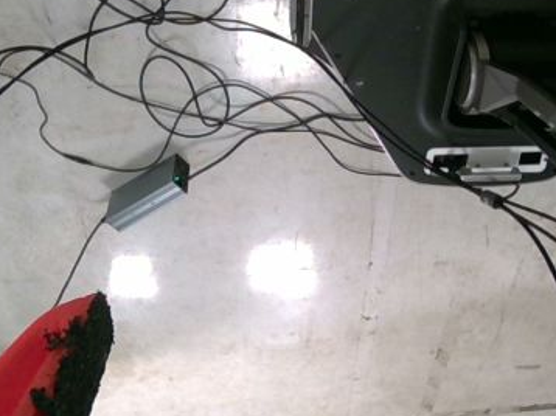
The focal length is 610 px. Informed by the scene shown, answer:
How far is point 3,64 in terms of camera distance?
1.22m

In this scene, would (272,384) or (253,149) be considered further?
(272,384)

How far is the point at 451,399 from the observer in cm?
234.0

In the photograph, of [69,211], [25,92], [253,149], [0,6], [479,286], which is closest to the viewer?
[0,6]

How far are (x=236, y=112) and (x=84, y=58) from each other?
0.34 meters

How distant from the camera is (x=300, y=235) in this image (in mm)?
1639

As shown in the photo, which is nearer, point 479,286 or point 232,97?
point 232,97

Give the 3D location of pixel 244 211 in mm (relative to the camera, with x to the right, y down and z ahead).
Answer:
(-86, 9, 1566)

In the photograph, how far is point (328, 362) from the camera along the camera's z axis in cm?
211.0

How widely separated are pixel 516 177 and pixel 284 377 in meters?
1.37

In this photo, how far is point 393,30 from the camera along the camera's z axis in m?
0.88

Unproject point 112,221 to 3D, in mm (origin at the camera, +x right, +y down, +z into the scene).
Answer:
(-380, 29, 1403)

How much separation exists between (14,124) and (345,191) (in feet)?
2.59

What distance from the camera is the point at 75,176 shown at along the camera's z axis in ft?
4.79

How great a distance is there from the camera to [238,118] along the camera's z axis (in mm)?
1354

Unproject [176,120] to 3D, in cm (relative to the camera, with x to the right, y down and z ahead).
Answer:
(-22.6, -19.7, 134.9)

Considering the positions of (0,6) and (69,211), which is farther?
(69,211)

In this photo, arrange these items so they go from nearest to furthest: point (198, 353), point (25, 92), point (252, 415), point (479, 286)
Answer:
point (25, 92) → point (479, 286) → point (198, 353) → point (252, 415)

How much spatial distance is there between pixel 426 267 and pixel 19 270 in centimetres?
115.2

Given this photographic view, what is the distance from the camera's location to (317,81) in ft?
4.24

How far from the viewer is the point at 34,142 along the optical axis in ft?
4.53

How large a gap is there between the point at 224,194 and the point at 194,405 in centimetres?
110.0

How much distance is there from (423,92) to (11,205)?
1.08 metres
